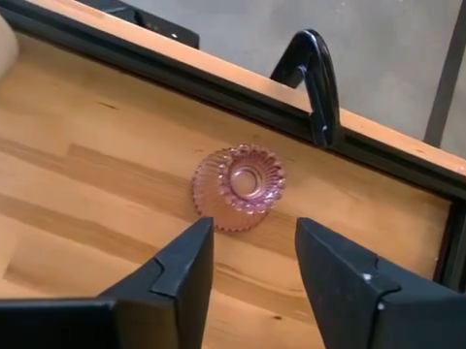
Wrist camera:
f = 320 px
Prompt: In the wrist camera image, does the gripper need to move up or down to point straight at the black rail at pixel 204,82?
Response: Direction: up.

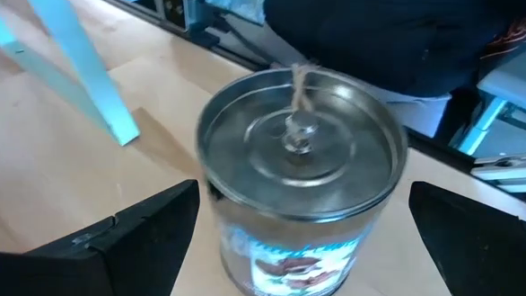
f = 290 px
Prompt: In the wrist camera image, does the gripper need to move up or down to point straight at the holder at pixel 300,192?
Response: Direction: up.

